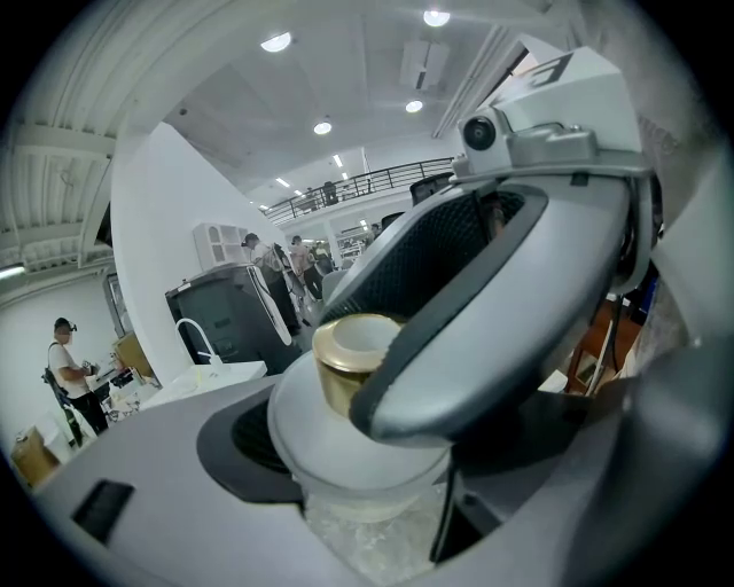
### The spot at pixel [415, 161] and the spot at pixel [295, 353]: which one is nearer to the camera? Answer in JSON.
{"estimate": "spot at pixel [295, 353]"}

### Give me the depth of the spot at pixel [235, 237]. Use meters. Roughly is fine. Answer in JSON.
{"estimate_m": 2.5}

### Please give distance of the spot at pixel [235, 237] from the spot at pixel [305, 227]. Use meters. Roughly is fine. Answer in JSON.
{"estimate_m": 3.6}

